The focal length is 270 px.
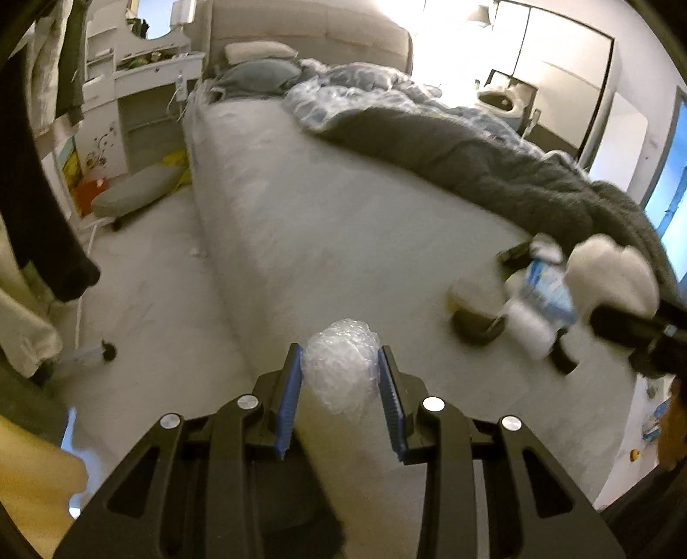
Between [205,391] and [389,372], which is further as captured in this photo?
[205,391]

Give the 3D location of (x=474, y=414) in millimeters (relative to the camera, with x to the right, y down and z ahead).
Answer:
(96, 97, 162)

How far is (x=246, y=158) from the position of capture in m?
0.42

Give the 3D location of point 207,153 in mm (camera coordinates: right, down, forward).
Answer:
(-359, -336, 591)

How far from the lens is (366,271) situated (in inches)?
9.77

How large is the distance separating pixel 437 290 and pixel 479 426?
7.20 inches

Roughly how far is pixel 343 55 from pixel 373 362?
190.3cm

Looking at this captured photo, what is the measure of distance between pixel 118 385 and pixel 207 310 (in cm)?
34.1

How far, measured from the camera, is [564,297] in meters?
0.20

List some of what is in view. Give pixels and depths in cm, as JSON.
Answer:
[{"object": "grey bed", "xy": [342, 222], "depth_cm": 29.8}, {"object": "blue-and-white packet", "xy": [546, 286], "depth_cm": 21.1}, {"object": "bubble-wrap wad", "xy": [340, 371], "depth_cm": 10.5}, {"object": "tape roll", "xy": [475, 316], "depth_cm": 19.7}]

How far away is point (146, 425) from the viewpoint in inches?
16.72

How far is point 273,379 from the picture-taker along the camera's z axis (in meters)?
0.09

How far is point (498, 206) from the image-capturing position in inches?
14.69

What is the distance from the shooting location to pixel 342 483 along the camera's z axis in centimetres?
16.4

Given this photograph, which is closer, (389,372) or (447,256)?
(389,372)

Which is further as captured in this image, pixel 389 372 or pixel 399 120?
pixel 399 120

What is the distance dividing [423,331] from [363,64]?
4.958 ft

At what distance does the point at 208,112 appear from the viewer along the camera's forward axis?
0.73 meters
